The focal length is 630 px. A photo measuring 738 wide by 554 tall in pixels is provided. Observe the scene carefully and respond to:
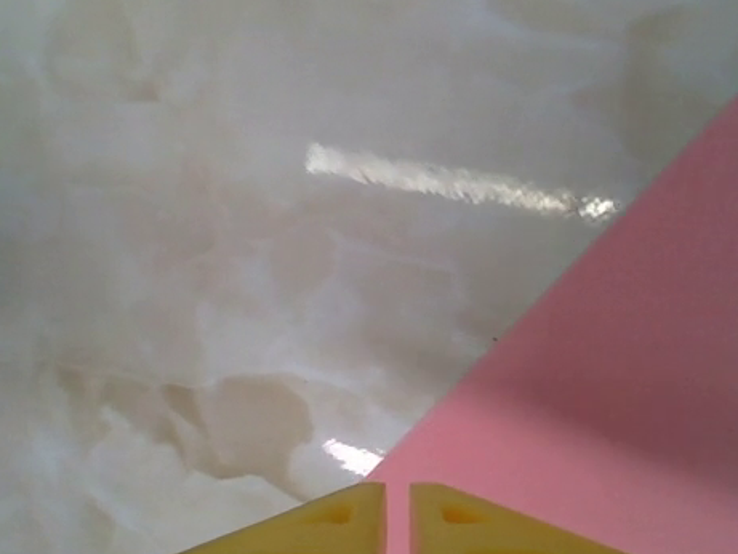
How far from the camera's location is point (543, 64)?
10.1 centimetres

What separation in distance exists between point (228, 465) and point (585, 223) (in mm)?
94

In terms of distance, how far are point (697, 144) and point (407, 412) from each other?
6.9 cm

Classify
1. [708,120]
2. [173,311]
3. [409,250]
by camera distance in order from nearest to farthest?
[708,120], [409,250], [173,311]

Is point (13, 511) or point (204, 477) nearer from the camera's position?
point (204, 477)

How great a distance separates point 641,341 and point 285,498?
8.2 cm

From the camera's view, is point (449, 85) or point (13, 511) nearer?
point (449, 85)

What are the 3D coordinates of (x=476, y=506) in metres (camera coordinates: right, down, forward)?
(0.014, 0.029, 0.080)

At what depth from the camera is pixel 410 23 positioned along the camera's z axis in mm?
109

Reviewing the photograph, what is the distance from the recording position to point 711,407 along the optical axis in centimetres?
9.8

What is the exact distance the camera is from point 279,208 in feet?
0.415

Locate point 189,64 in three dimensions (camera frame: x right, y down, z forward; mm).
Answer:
(-37, -44, 130)

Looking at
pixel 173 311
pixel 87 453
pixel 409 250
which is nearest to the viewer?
pixel 409 250

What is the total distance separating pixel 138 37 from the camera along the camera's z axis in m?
0.135

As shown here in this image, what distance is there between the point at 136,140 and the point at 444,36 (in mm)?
72

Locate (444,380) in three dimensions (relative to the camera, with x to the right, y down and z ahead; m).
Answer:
(0.014, 0.019, 0.117)

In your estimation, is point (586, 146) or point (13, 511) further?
point (13, 511)

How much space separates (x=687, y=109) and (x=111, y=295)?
0.415ft

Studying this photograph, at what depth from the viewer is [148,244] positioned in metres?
0.143

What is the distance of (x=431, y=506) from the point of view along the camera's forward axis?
8.1 cm

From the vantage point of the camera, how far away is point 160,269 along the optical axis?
142 mm

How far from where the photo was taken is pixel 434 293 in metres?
0.115

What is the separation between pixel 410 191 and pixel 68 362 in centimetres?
10.2
